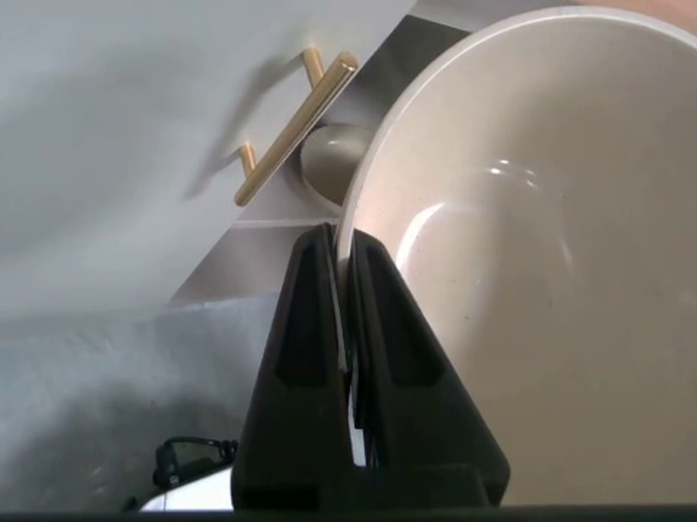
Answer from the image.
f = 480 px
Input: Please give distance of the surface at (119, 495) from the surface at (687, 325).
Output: Roughly 773 millimetres
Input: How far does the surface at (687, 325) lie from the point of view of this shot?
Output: Roughly 165 millimetres
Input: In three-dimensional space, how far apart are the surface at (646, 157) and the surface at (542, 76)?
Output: Roughly 48 millimetres
